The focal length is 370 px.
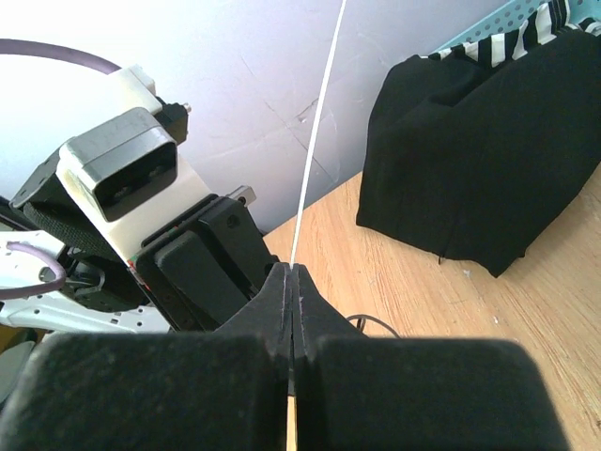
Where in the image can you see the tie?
[313,141]

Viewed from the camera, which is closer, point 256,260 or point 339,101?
point 256,260

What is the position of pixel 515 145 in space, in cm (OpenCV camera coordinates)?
(23.6, -9.2, 40.6)

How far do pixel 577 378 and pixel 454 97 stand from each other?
1.054 feet

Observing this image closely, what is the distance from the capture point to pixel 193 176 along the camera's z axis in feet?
0.653

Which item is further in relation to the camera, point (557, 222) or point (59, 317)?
point (59, 317)

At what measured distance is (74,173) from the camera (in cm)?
14.9

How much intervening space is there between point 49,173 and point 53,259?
0.398 feet

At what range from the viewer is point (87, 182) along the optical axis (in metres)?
0.145

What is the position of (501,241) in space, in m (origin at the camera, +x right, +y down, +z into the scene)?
(0.220, 0.016, 0.404)

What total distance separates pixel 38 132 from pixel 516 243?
71.7 centimetres

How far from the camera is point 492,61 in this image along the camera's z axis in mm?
553

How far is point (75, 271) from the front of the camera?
0.294 meters

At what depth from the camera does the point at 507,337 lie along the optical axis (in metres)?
0.374

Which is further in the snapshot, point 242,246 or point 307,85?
point 307,85

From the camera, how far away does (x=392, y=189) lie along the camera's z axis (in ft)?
1.667

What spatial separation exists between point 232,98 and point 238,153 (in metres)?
0.106

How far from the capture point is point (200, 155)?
26.63 inches
